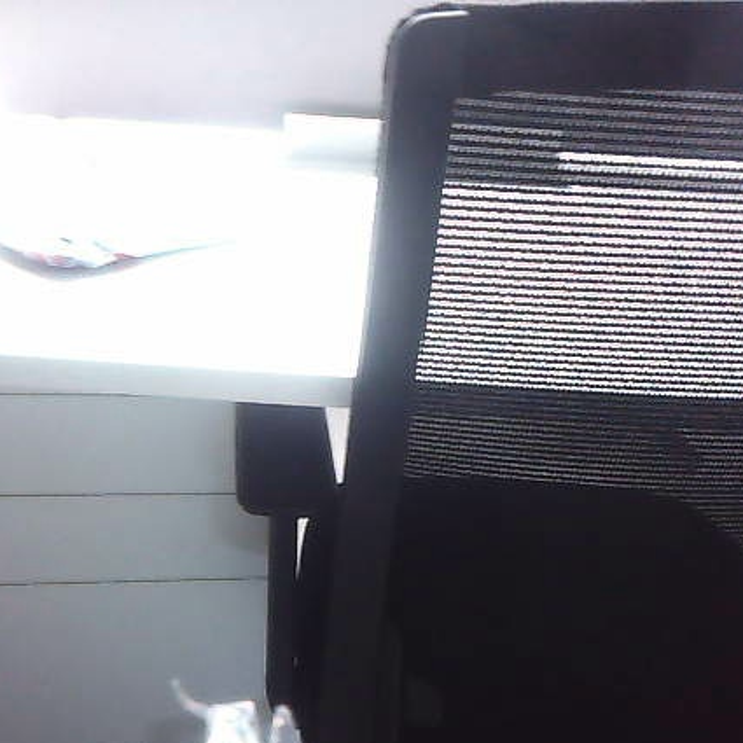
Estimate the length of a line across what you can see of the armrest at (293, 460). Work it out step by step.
Physical size ≈ 7.6 cm
Edges: (236, 460), (331, 460)
Apparent size = 331 - 236 = 95 px
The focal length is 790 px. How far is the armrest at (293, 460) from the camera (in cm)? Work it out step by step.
Distance = focal length * physical size / apparent size = 790 * 7.6 / 95 = 63.2 cm
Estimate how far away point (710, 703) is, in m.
0.58
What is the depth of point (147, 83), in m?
1.08
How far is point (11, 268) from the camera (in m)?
0.66
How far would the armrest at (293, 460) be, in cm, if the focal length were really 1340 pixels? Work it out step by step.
Distance = focal length * physical size / apparent size = 1340 * 7.6 / 95 = 107.2 cm
